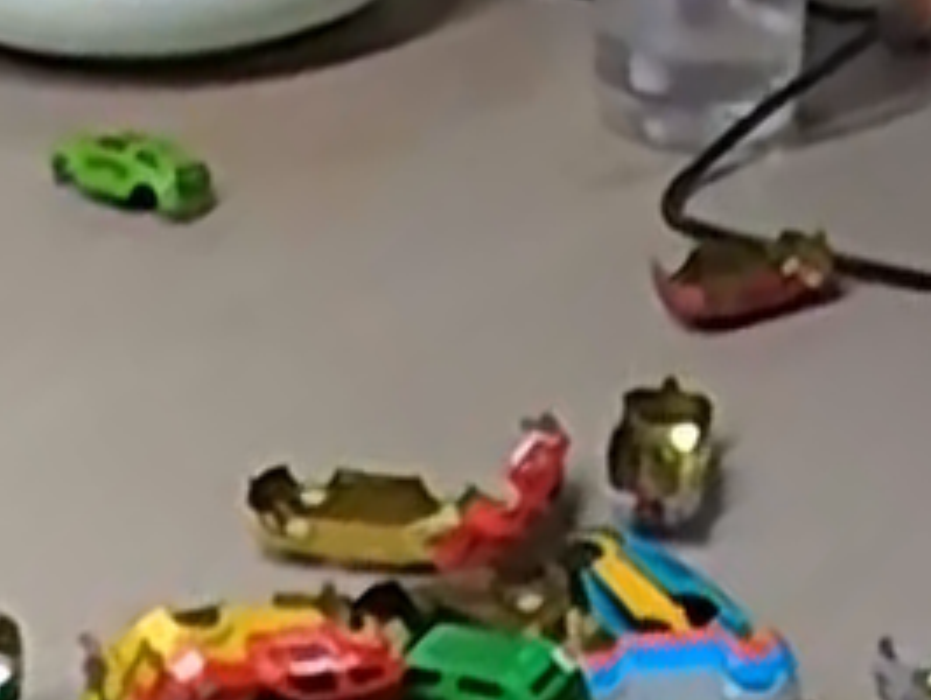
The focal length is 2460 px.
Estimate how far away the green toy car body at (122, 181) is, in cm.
87.9
